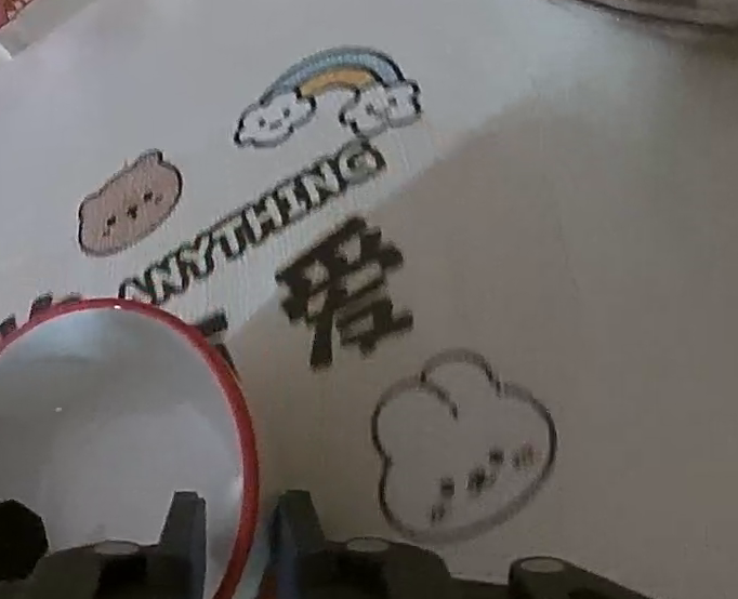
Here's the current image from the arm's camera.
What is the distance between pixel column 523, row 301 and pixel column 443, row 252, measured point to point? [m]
0.025
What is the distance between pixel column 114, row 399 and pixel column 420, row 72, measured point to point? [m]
0.132
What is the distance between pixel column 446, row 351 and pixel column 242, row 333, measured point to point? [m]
0.056
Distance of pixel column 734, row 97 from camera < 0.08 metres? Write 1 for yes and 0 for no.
0
